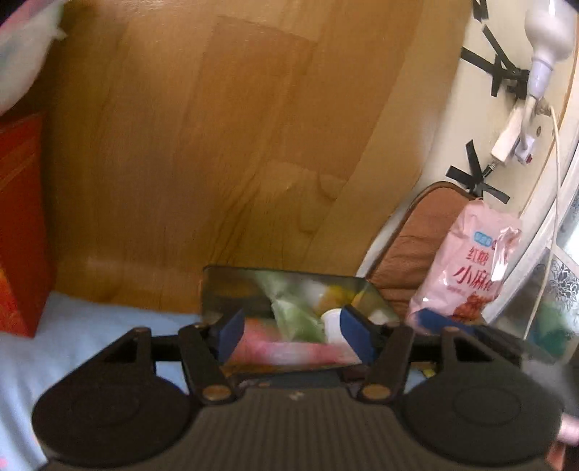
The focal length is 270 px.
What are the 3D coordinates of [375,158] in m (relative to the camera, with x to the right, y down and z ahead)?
(0.085, -0.096, 0.269)

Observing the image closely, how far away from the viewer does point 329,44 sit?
18.7 centimetres

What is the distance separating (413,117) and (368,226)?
15.0 centimetres

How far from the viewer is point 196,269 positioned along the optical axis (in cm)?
30.1

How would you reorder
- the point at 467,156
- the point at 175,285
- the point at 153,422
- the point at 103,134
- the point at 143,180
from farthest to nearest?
the point at 467,156 > the point at 175,285 > the point at 143,180 > the point at 103,134 > the point at 153,422

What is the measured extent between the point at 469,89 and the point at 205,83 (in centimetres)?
32.8

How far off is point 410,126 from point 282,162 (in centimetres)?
14.6

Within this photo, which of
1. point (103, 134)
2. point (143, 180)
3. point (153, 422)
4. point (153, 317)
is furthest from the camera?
point (153, 317)

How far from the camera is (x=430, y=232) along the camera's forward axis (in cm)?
36.0

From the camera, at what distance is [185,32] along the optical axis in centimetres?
15.5

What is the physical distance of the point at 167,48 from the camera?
159 millimetres

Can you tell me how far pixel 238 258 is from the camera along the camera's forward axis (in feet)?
1.044

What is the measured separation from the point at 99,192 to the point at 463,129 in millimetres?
454

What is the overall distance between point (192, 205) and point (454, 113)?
343mm

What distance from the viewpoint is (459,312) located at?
0.349 m

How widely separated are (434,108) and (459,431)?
0.307 meters

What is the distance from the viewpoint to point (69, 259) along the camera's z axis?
9.20 inches

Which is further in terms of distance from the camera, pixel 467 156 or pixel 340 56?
pixel 467 156

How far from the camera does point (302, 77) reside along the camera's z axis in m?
0.203

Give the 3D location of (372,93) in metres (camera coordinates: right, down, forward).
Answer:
(0.073, -0.150, 0.222)

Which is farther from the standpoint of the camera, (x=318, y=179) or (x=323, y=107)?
(x=318, y=179)

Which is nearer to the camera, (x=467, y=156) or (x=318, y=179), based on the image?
(x=318, y=179)

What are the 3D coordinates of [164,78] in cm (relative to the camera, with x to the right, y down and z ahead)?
(-11.3, -14.5, 17.5)
